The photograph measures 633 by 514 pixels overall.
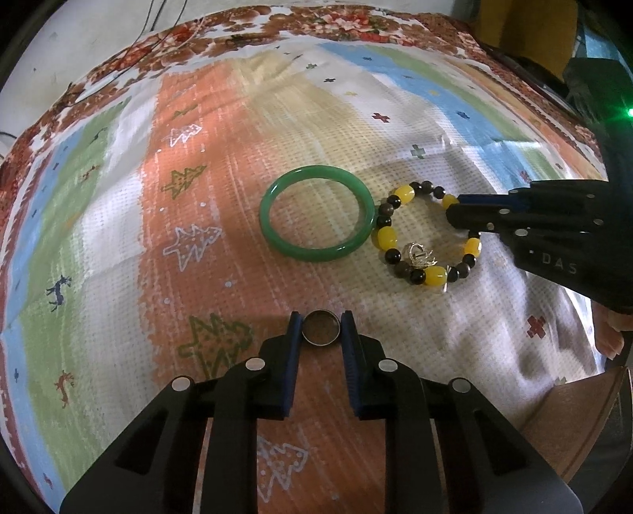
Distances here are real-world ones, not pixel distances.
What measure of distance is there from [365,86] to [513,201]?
23.2 centimetres

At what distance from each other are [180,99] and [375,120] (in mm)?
257

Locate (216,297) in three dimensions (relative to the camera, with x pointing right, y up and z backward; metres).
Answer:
(-0.058, -0.020, -0.126)

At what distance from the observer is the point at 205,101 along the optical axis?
229 mm

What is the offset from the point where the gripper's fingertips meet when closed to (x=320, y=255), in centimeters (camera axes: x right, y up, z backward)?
(0.0, 3.8, -0.9)

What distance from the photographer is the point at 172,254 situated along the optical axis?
0.136 m

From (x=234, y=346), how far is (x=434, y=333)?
10.9 cm

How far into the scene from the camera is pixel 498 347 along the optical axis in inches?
4.61

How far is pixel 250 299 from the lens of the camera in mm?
127

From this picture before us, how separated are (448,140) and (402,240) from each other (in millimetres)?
144

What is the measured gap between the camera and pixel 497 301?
13.1 cm

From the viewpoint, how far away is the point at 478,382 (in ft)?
0.352

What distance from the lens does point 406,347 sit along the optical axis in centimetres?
11.9

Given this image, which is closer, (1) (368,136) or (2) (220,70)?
(1) (368,136)

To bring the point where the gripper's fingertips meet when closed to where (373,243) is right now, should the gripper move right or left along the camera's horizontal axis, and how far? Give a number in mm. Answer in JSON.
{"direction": "right", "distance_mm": 32}

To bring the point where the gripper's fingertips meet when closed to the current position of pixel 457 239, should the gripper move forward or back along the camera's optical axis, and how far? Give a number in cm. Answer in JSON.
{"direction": "forward", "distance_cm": 1.9}

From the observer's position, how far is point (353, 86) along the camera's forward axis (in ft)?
0.803

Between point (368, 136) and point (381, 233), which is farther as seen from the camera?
point (368, 136)

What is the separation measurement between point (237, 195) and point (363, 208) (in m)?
0.088

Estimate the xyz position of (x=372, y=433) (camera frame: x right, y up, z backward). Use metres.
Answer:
(0.025, -0.084, -0.095)

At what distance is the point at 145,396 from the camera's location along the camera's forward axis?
9.2 cm

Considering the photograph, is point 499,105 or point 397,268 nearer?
point 397,268

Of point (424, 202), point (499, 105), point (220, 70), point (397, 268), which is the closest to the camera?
point (397, 268)

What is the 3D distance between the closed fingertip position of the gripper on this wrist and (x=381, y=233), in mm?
65

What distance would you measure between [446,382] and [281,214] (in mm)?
142

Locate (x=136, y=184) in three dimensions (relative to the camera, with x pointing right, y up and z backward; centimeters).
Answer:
(-16.4, 6.8, -16.3)

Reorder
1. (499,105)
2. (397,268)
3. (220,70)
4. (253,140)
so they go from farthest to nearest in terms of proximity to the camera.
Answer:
(499,105), (220,70), (253,140), (397,268)
